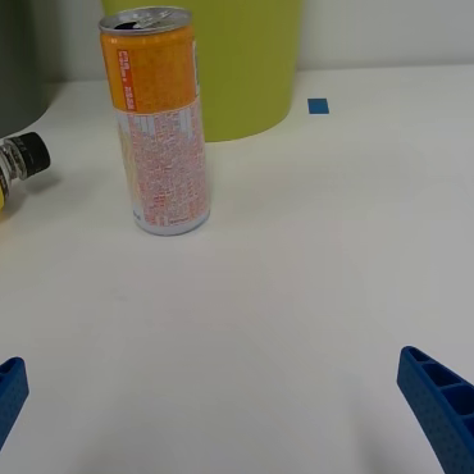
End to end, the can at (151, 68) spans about 5 inches.
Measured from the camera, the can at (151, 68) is 10 inches away.
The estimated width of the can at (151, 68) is 2 inches.
